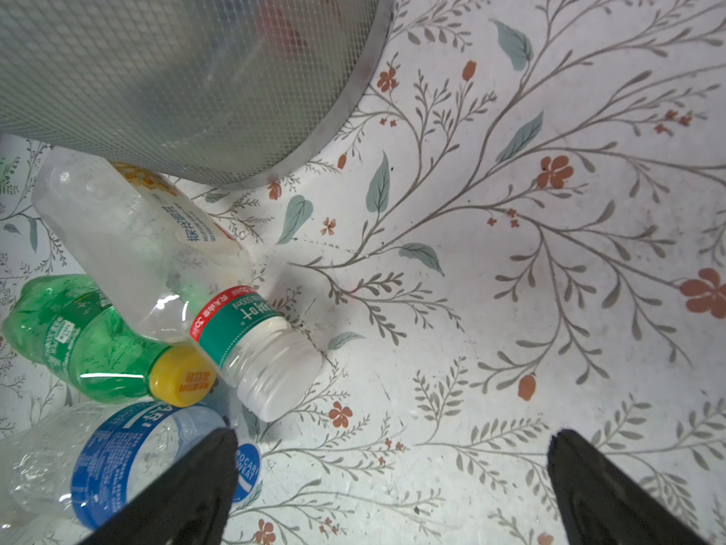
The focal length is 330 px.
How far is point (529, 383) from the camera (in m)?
0.152
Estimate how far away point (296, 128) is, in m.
0.182
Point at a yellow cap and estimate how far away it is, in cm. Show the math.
Pixel: (183, 375)
Opposite edges: (157, 361), (207, 393)
Size in the image = sqrt((207 - 157)^2 + (393 - 361)^2) = 59 px
True size: about 3.2 cm
Depth = focal length * true size / size in the image = 330 * 3.2 / 59 = 17.9 cm
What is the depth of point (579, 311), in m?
0.146
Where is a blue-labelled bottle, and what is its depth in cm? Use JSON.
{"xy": [98, 459], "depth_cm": 16.9}
